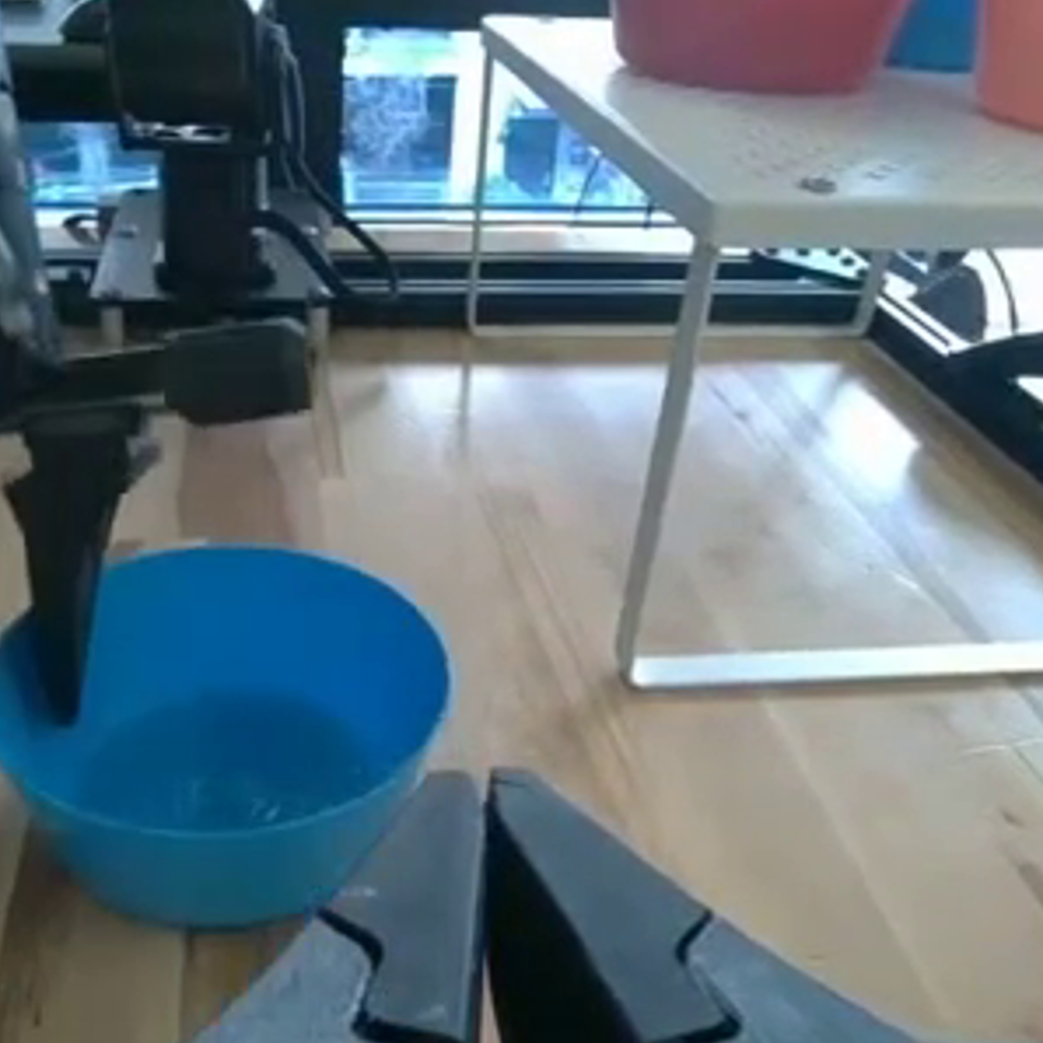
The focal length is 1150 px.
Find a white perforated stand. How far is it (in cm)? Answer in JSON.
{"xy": [869, 169], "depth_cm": 30.7}
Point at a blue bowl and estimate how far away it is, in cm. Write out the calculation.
Pixel: (215, 792)
Edge pixels: (54, 839), (408, 600)
Size in the image = sqrt((408 - 54)**2 + (839 - 600)**2) = 427 px
Actual size ~ 10.5 cm
Distance from the camera = focal length * actual size / size in the image = 1150 * 10.5 / 427 = 28.3 cm
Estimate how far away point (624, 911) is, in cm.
7.5
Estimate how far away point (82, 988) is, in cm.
26.4
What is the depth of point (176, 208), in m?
0.584
